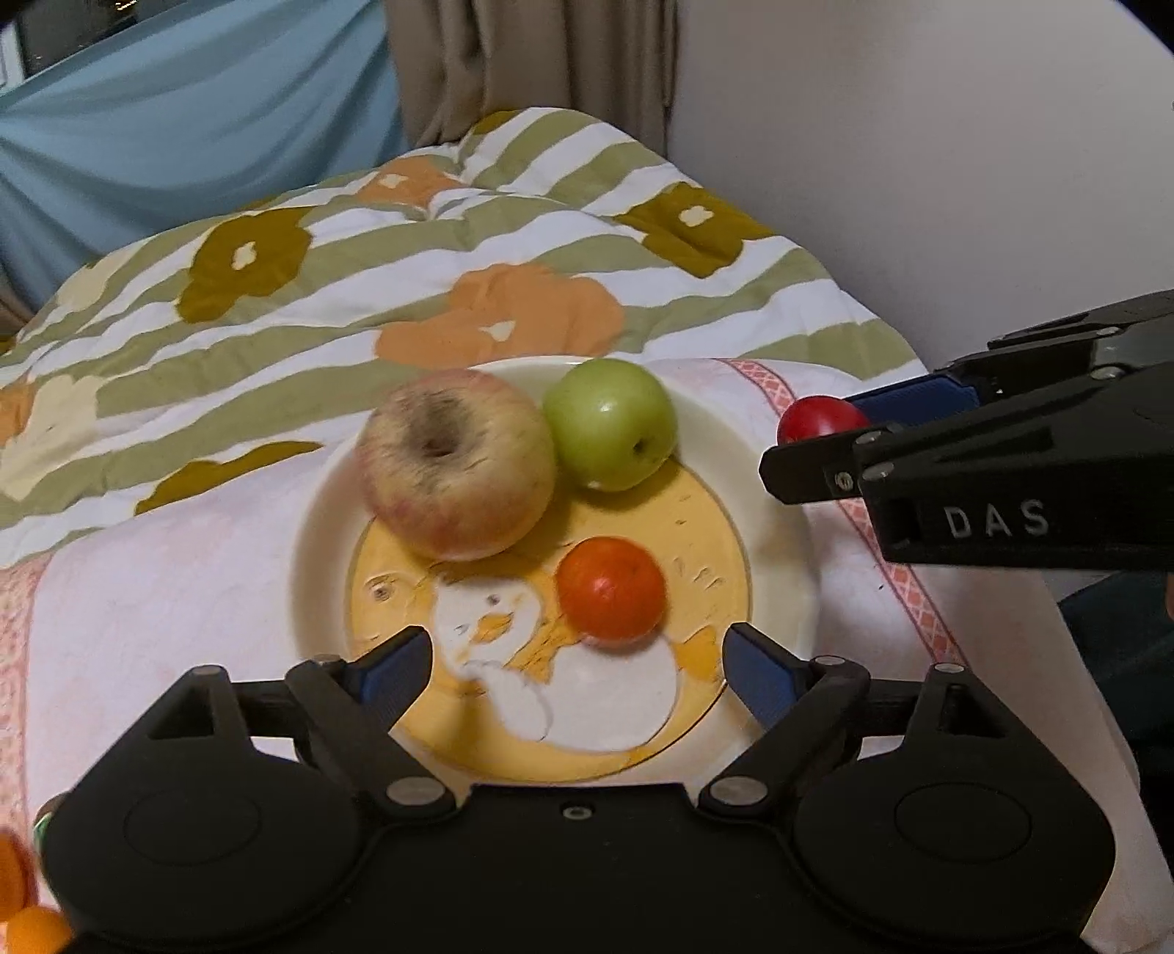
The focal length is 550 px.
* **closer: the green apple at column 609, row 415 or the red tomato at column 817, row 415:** red tomato
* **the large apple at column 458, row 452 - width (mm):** 68
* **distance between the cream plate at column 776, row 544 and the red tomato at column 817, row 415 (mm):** 64
